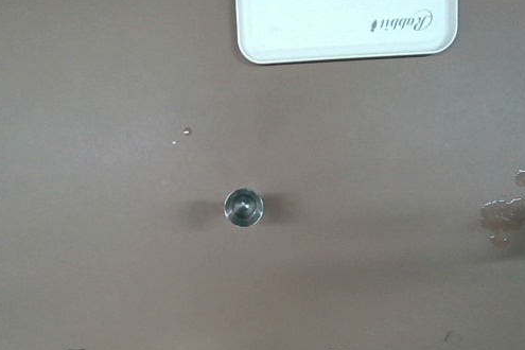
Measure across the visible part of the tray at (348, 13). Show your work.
Actual size ≈ 31.4 cm
Edge pixels: (235, 13), (458, 13)
Size in pixels = 458 − 235 = 223 px
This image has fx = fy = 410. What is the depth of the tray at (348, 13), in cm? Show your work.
Distance from the camera = focal length × actual size / size in pixels = 410 × 31.4 / 223 = 57.7 cm
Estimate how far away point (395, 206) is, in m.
0.61
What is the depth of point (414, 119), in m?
0.60
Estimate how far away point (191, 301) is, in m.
0.64
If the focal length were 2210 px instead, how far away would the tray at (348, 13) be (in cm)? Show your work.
Distance from the camera = focal length × actual size / size in pixels = 2210 × 31.4 / 223 = 311.2 cm
